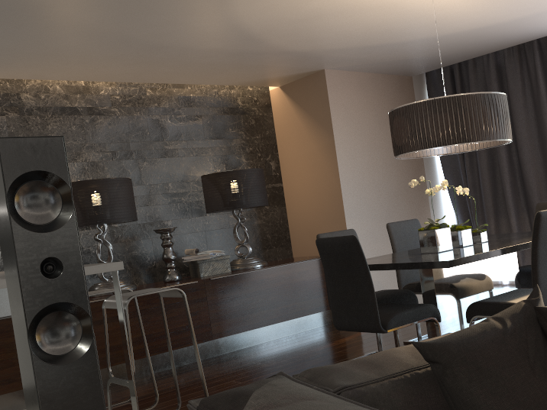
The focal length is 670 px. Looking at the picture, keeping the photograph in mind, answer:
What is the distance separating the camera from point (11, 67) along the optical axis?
5480mm

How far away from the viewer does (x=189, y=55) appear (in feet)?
18.4

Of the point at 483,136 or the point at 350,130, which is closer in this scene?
the point at 483,136

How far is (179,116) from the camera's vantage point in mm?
6788

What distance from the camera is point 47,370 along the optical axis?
107cm

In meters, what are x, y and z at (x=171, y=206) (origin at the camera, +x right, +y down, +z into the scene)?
(-0.95, 0.02, 6.65)

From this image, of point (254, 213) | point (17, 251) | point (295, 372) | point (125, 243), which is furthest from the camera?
point (254, 213)

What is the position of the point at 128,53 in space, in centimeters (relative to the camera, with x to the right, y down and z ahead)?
(-107, -114, 539)

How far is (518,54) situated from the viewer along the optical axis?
6.63m

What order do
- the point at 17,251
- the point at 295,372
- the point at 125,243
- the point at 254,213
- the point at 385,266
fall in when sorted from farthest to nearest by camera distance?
the point at 254,213, the point at 125,243, the point at 295,372, the point at 385,266, the point at 17,251

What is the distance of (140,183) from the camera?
6504 mm

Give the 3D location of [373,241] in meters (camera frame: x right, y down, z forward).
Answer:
(1.01, 0.37, 6.76)

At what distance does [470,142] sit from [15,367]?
11.7 feet

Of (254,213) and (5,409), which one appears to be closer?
(5,409)

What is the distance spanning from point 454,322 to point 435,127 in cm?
124

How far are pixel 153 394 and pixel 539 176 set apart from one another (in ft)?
14.0

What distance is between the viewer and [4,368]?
5073 mm

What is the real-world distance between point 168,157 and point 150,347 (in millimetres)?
1908

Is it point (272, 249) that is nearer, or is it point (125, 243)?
point (125, 243)

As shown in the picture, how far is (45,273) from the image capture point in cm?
109

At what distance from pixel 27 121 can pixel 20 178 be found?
17.2 ft

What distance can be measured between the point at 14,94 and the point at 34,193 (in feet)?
17.3

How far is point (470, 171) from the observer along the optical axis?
23.5 ft
